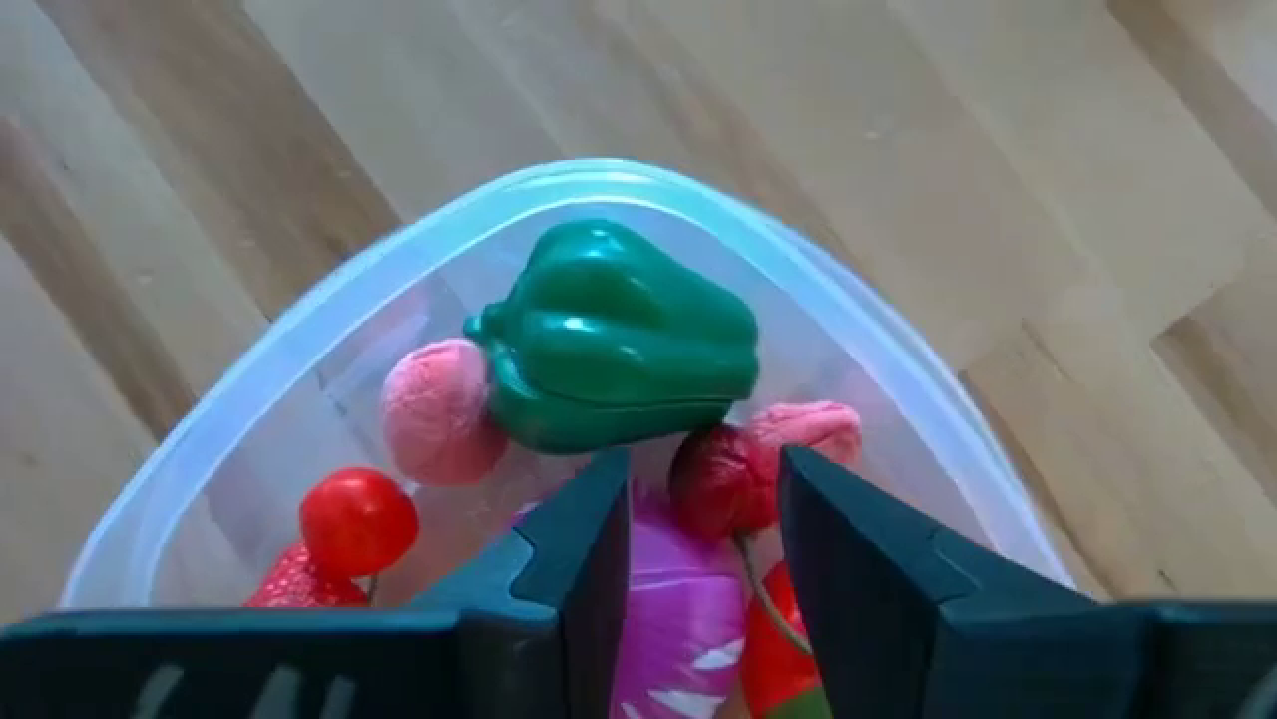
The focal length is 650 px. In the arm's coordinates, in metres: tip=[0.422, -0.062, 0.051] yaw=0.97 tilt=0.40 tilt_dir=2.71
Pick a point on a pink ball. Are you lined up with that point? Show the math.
Pink ball: pixel (445, 440)
Where the gripper would land: (705, 462)
Offset right in the image ≈ -0.054 m
Offset up in the image ≈ 0.003 m
Image right, in the arm's axes = (cos(yaw), sin(yaw)) = (cos(0.97), sin(0.97)) = (0.565, 0.825)
Image up, in the arm's axes = (-sin(yaw), cos(yaw)) = (-0.825, 0.565)
Move = offset right × image right + offset up × image up = -0.054 × (0.565, 0.825) + 0.003 × (-0.825, 0.565) = (-0.033, -0.043) m
Goal = tip + move = (0.422, -0.062) + (-0.033, -0.043) = (0.389, -0.105) m
Length of the move = √((-0.033)² + (-0.043)²) = 0.054 m
Lined up (within 0.02 m)? 0.054 ≥ 0.02, so no
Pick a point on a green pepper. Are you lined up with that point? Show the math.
Green pepper: pixel (619, 340)
Where the gripper would land: (705, 462)
Offset right in the image ≈ -0.014 m
Offset up in the image ≈ 0.023 m
Image right, in the arm's axes = (cos(yaw), sin(yaw)) = (cos(0.97), sin(0.97)) = (0.565, 0.825)
Image up, in the arm's axes = (-sin(yaw), cos(yaw)) = (-0.825, 0.565)
Move = offset right × image right + offset up × image up = -0.014 × (0.565, 0.825) + 0.023 × (-0.825, 0.565) = (-0.027, 0.001) m
Goal = tip + move = (0.422, -0.062) + (-0.027, 0.001) = (0.395, -0.061) m
Length of the move = √((-0.027)² + 0.001²) = 0.027 m
Lined up (within 0.02 m)? 0.027 ≥ 0.02, so no
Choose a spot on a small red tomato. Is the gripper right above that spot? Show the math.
Small red tomato: pixel (356, 508)
Where the gripper would land: (705, 462)
Offset right in the image ≈ -0.074 m
Offset up in the image ≈ -0.012 m
Image right, in the arm's axes = (cos(yaw), sin(yaw)) = (cos(0.97), sin(0.97)) = (0.565, 0.825)
Image up, in the arm's axes = (-sin(yaw), cos(yaw)) = (-0.825, 0.565)
Move = offset right × image right + offset up × image up = -0.074 × (0.565, 0.825) + (-0.012) × (-0.825, 0.565) = (-0.032, -0.068) m
Goal = tip + move = (0.422, -0.062) + (-0.032, -0.068) = (0.390, -0.130) m
Length of the move = √((-0.032)² + (-0.068)²) = 0.075 m
Lined up (within 0.02 m)? 0.075 ≥ 0.02, so no
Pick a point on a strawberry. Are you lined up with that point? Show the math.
Strawberry: pixel (300, 588)
Where the gripper would land: (705, 462)
Offset right in the image ≈ -0.088 m
Offset up in the image ≈ -0.030 m
Image right, in the arm's axes = (cos(yaw), sin(yaw)) = (cos(0.97), sin(0.97)) = (0.565, 0.825)
Image up, in the arm's axes = (-sin(yaw), cos(yaw)) = (-0.825, 0.565)
Move = offset right × image right + offset up × image up = -0.088 × (0.565, 0.825) + (-0.030) × (-0.825, 0.565) = (-0.025, -0.090) m
Goal = tip + move = (0.422, -0.062) + (-0.025, -0.090) = (0.397, -0.152) m
Length of the move = √((-0.025)² + (-0.090)²) = 0.093 m
Lined up (within 0.02 m)? 0.093 ≥ 0.02, so no
